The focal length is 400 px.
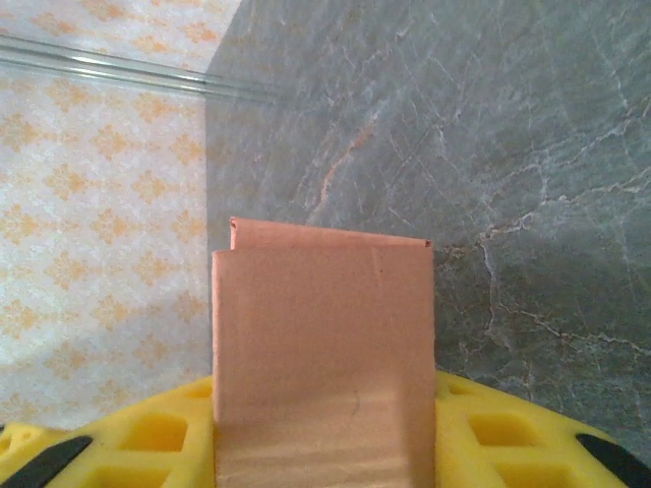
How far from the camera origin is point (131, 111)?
0.68m

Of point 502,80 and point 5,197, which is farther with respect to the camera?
point 5,197

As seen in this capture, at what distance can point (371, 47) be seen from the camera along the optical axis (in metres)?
0.25

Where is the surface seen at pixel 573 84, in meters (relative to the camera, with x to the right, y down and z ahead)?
(0.087, -0.055, 0.140)

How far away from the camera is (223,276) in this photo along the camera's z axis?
0.226 feet

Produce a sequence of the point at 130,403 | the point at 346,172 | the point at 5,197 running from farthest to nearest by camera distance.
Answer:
the point at 130,403
the point at 5,197
the point at 346,172

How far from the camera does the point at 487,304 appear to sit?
0.17 m

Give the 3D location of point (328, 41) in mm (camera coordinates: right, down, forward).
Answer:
(-1, -152, 301)

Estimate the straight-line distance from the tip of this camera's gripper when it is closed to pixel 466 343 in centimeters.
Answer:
11.2

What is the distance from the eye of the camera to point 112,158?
2.181 feet

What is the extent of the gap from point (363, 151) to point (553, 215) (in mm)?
137

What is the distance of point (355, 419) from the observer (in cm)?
6.9

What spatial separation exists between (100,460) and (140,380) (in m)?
0.71

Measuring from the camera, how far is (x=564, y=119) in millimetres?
143

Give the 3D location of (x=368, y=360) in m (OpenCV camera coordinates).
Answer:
(0.007, 0.021, 0.070)

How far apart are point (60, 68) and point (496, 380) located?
749 millimetres

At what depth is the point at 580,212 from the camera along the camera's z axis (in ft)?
0.46

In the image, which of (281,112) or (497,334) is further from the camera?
(281,112)

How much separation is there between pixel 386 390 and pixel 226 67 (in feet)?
1.97

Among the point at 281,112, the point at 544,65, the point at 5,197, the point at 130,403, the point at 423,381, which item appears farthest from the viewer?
the point at 130,403

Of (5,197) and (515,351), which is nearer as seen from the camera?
(515,351)

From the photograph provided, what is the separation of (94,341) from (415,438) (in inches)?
27.93

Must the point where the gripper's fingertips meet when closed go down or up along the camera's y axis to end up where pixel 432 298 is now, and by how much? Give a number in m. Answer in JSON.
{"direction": "up", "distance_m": 0.025}

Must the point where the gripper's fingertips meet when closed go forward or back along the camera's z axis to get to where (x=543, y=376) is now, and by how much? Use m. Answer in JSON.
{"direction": "forward", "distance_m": 0.058}

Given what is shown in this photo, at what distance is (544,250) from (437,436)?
107 mm

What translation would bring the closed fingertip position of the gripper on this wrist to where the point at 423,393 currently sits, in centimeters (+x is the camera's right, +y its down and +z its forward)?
(1.7, -0.8, -2.2)

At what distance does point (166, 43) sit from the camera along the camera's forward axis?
609 mm
